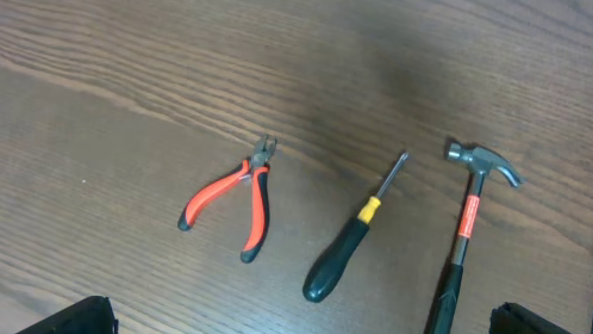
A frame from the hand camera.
Imagine a barrier running down the right edge of the frame. Which would be nearer to it sideways, the small hammer @ (474, 155) or the black-handled screwdriver @ (326, 272)?
the small hammer

Pick the item nearer the photo's right edge: the small hammer @ (474, 155) or the black-handled screwdriver @ (326, 272)?
the small hammer

